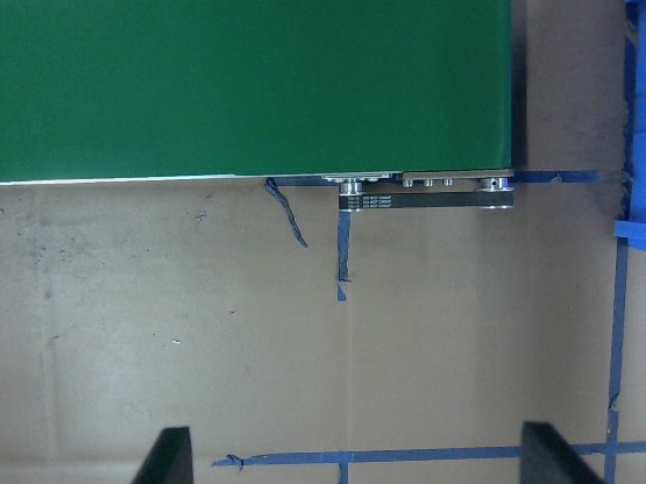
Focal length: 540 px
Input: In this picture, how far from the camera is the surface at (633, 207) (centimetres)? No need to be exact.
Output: 45 cm.
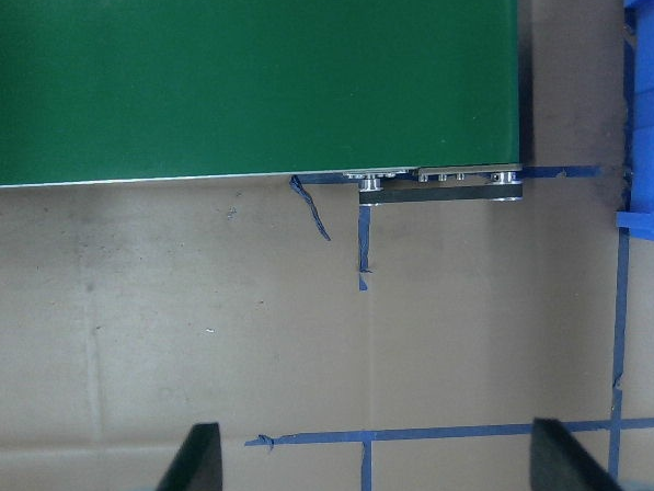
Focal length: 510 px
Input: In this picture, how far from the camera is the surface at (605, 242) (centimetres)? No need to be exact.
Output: 46 cm.
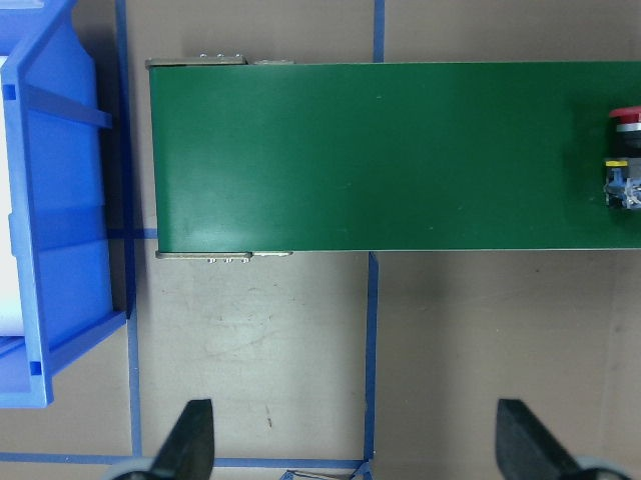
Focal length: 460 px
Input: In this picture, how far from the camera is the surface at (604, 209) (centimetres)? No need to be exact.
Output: 38 cm.
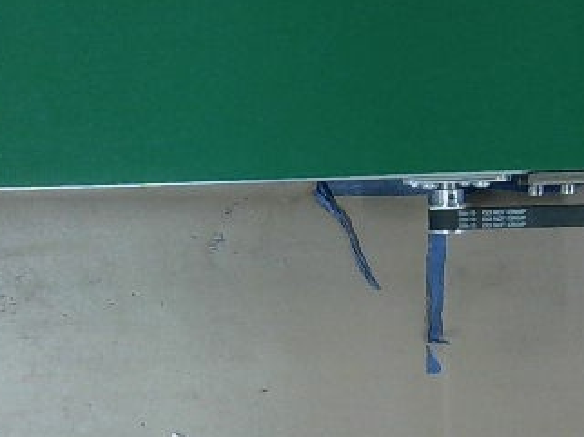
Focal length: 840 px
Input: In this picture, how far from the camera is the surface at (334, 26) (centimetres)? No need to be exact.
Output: 38 cm.
